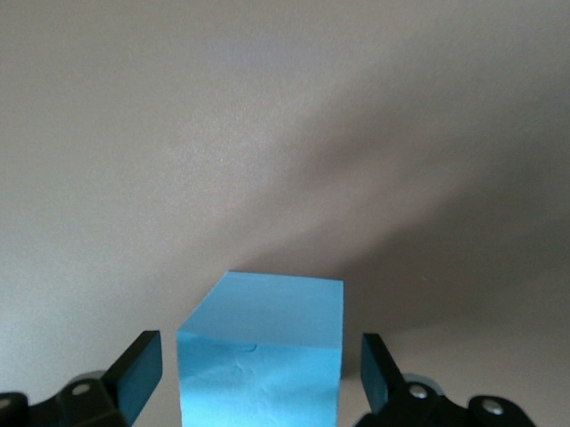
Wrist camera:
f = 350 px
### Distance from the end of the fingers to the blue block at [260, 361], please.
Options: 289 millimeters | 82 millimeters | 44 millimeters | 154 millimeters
44 millimeters

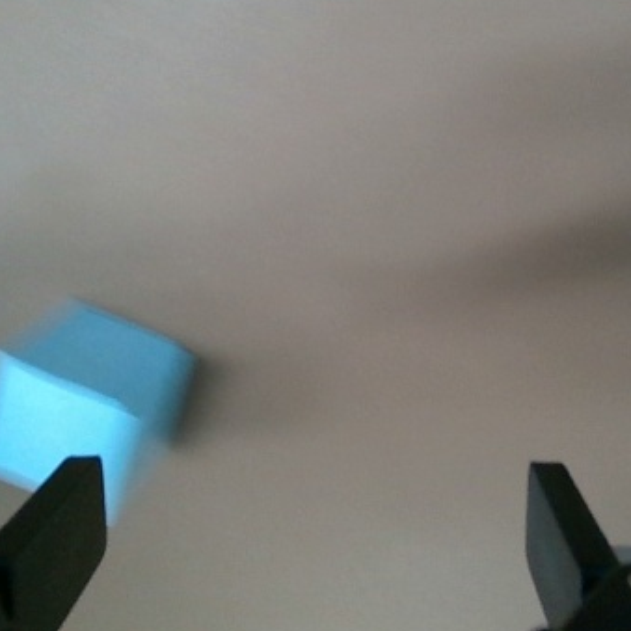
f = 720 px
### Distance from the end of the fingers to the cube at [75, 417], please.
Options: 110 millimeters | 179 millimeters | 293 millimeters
179 millimeters

